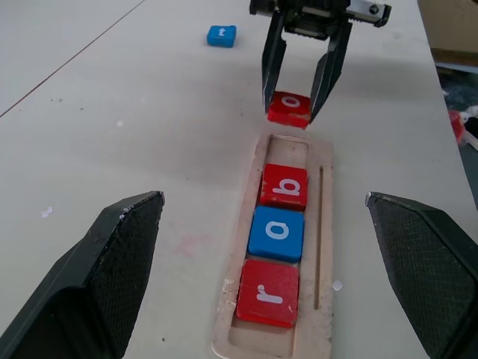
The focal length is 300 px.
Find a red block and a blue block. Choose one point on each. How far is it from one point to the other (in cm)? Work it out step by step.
Red block: pixel (269, 284), depth ≈ 16.0 cm
Blue block: pixel (276, 238), depth ≈ 17.7 cm
Difference across the image ≈ 2.2 cm
Depth difference = 17.7 − 16.0 = 1.7 cm
Distance = √(difference across the image² + depth difference²) = √(2.2² + 1.7²) = 2.8 cm
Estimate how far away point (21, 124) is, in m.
0.241
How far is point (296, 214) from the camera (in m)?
0.188
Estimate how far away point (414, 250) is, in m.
0.077
